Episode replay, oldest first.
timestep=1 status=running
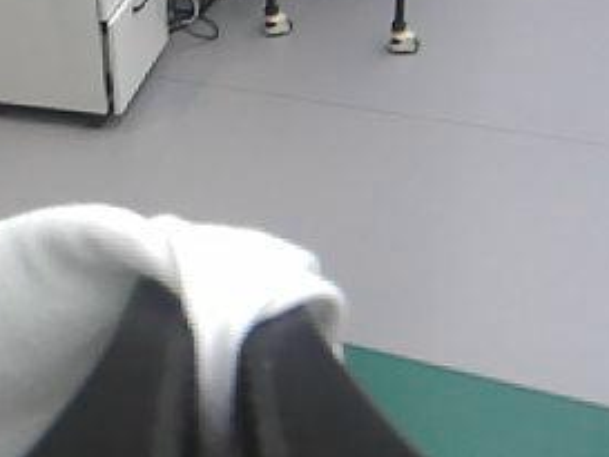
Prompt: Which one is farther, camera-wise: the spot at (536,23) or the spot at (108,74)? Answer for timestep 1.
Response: The spot at (536,23).

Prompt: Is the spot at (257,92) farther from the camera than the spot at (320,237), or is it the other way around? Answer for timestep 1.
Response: The spot at (257,92).

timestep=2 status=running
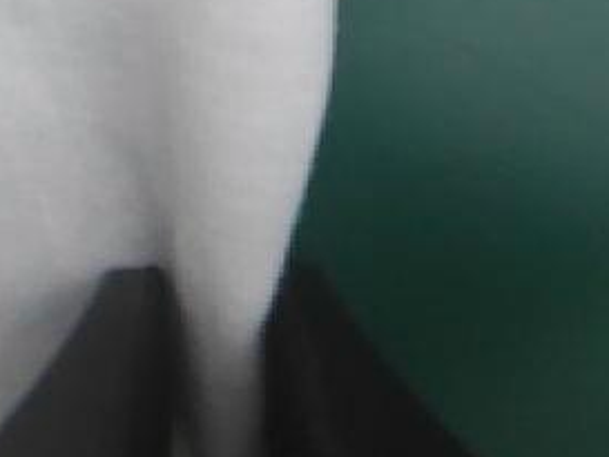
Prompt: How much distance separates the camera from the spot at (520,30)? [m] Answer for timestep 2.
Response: 0.11 m.

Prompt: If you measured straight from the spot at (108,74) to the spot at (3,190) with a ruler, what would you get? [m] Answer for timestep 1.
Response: 0.34 m.

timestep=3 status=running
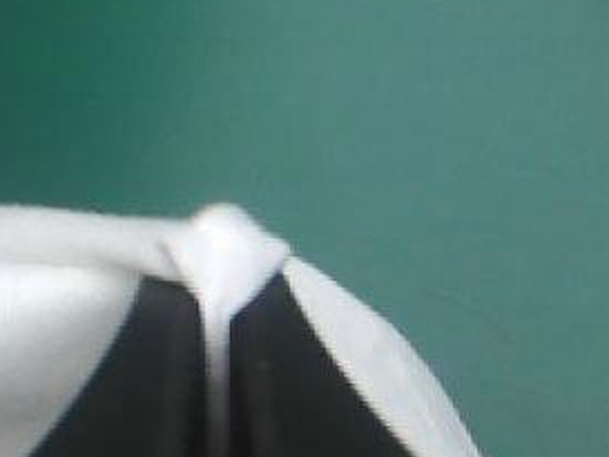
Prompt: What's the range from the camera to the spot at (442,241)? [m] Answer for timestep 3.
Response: 0.43 m.

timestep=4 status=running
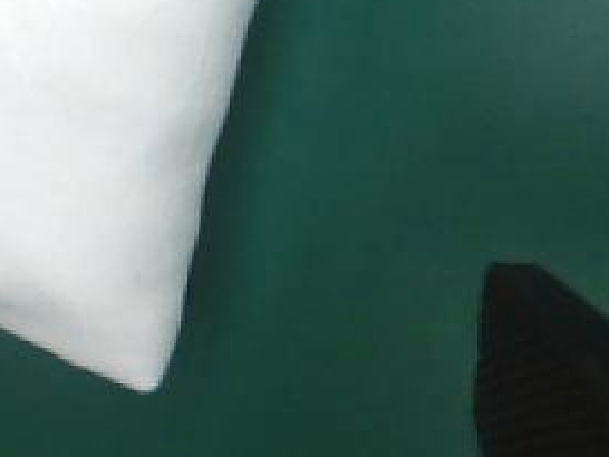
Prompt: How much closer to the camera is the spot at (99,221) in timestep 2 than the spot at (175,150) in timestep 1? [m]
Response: 2.23 m.

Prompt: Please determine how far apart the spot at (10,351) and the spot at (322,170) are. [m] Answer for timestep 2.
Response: 0.04 m.

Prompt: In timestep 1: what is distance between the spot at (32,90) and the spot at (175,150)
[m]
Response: 0.37 m.

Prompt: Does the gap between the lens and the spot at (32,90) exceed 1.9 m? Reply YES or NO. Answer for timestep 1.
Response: YES.

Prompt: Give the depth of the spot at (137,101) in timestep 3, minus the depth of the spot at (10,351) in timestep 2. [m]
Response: 0.32 m.

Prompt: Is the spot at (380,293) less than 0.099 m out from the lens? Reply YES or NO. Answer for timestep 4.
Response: NO.

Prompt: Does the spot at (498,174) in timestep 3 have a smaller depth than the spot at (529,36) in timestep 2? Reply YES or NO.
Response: NO.

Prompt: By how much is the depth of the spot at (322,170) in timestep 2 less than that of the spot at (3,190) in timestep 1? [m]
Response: 2.13 m.

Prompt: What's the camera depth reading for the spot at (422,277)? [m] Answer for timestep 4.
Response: 0.22 m.

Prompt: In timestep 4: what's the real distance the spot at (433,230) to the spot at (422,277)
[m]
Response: 0.01 m.

